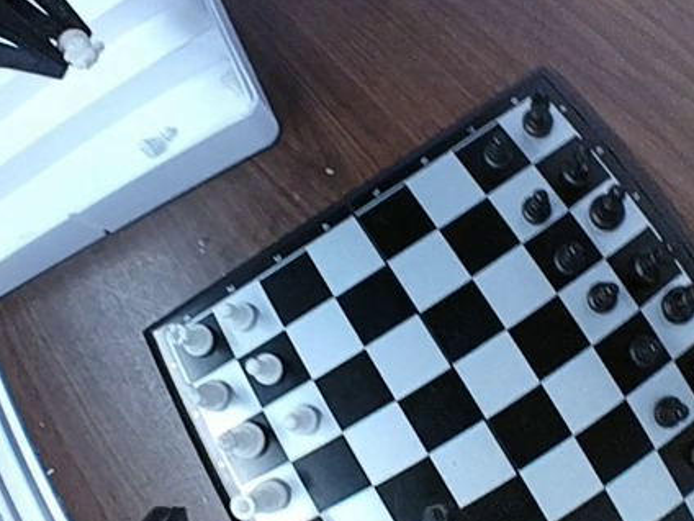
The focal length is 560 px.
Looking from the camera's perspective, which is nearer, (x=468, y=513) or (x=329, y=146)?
(x=468, y=513)

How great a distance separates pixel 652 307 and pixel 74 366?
13.66 inches

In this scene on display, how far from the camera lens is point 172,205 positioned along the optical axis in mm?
347

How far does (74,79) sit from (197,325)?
0.249 m

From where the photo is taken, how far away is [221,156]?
0.328 metres

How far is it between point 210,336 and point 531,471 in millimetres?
182

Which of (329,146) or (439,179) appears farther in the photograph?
(329,146)

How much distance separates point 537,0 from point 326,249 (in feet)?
0.712

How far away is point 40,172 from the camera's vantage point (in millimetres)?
381

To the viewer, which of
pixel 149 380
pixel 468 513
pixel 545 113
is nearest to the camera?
pixel 468 513

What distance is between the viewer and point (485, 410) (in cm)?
25.9

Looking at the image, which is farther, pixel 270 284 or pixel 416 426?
pixel 270 284

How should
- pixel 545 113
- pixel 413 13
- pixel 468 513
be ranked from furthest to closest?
pixel 413 13
pixel 545 113
pixel 468 513

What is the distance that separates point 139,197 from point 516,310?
0.232 metres

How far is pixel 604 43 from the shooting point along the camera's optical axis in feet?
1.013

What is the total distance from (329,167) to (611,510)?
9.64 inches

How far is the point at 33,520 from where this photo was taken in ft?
1.022

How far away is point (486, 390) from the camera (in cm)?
26.2

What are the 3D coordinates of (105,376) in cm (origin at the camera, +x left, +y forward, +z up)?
(15.3, 32.7, -7.5)

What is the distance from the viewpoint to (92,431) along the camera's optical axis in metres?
0.320

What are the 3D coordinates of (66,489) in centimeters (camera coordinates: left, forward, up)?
(18.2, 31.3, -15.4)

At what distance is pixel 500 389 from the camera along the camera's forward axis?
0.260m

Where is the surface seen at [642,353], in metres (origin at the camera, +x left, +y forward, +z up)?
(-0.144, 0.243, -0.045)
